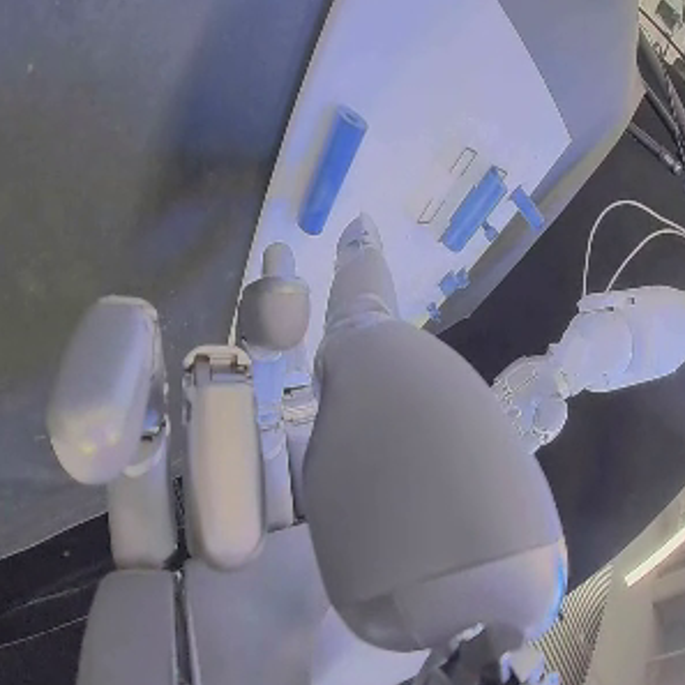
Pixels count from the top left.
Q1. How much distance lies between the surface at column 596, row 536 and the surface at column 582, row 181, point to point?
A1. About 1.014 m

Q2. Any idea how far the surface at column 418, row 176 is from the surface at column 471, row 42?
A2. About 0.076 m

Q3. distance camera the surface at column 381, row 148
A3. About 0.151 m

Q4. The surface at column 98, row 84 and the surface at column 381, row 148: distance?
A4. About 0.131 m

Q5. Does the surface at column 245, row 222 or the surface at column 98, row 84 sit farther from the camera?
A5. The surface at column 245, row 222

